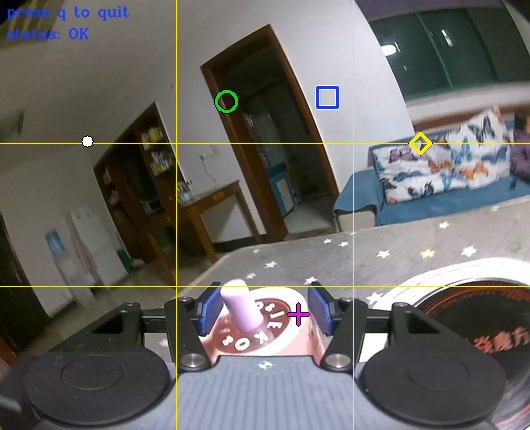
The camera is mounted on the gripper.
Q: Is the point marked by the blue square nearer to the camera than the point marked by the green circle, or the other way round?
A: The point marked by the blue square
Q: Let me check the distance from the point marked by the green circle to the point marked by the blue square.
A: About 1.04 m
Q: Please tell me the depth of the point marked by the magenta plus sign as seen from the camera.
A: About 0.15 m
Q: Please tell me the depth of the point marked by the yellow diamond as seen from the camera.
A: About 1.41 m
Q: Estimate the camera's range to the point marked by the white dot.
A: About 3.61 m
